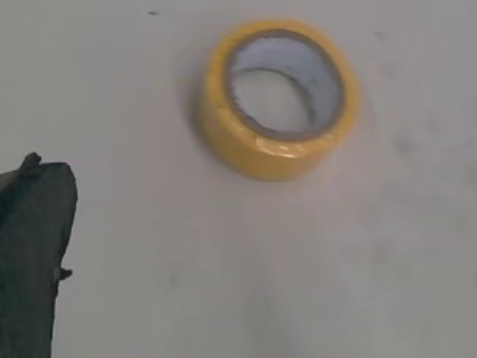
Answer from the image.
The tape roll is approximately 5 centimetres in width.
